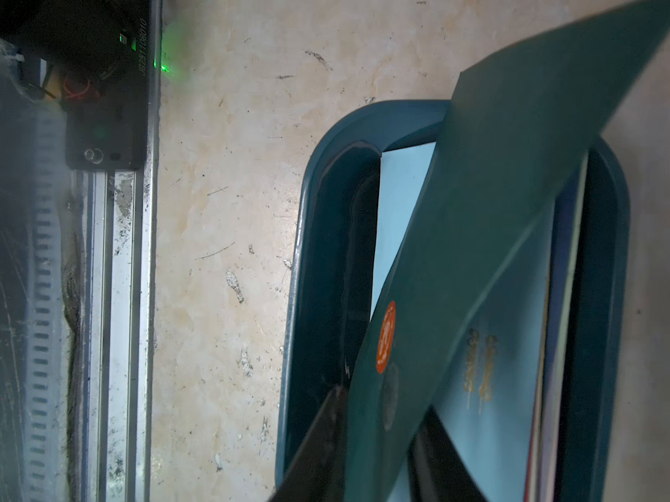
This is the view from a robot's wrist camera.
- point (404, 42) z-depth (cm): 20.6
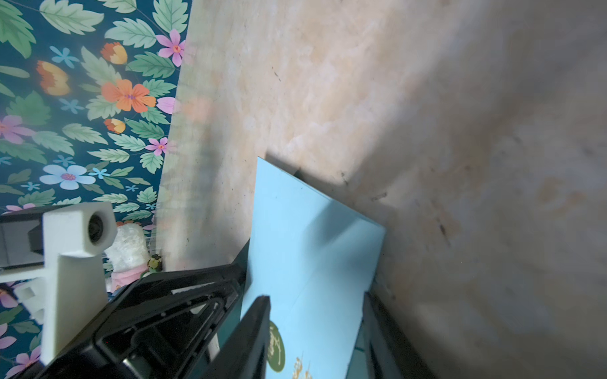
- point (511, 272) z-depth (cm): 6.3
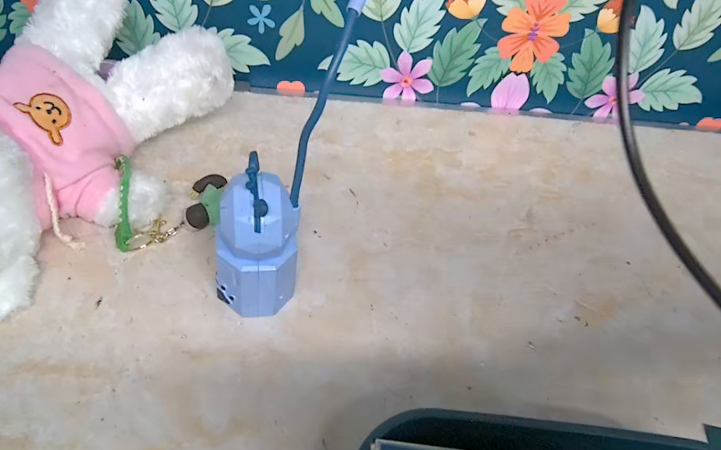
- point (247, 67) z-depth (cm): 60.9
